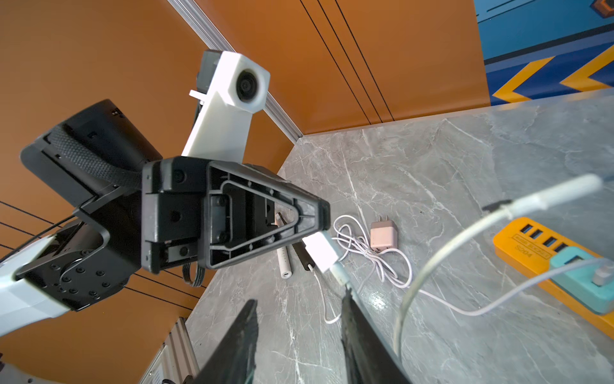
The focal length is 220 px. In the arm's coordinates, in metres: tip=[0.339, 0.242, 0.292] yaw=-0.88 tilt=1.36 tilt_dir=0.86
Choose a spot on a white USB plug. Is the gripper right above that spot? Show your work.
White USB plug: at (320, 247)
Spot straight below the gripper: below the picture
Offset right in the picture ≈ 0.007 m
Offset up in the picture ≈ 0.032 m
Picture right, in the arm's axes = (cos(yaw), sin(yaw)) = (cos(-0.88), sin(-0.88)) = (0.637, -0.771)
Picture up, in the arm's axes = (-sin(yaw), cos(yaw)) = (0.771, 0.637)
Move = offset right · picture right + offset up · picture up = 0.007 · (0.637, -0.771) + 0.032 · (0.771, 0.637) = (0.029, 0.015) m
Target = tip + move = (0.339, 0.242) + (0.029, 0.015) = (0.368, 0.257) m
Distance to move = √(0.029² + 0.015²) = 0.033 m
Lined up (within 0.02 m)? 0.033 ≥ 0.02, so no
